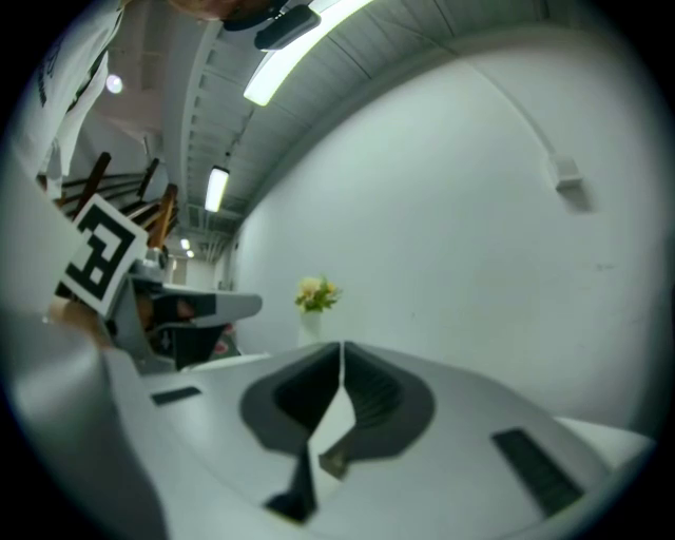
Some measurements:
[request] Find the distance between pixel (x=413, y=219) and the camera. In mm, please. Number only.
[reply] 501
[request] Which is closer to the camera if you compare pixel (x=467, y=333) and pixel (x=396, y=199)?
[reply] pixel (x=467, y=333)
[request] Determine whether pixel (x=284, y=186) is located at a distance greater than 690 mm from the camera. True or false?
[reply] true
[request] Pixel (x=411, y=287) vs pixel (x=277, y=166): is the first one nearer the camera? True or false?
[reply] true
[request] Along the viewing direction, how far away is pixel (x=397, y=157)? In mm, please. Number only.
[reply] 568
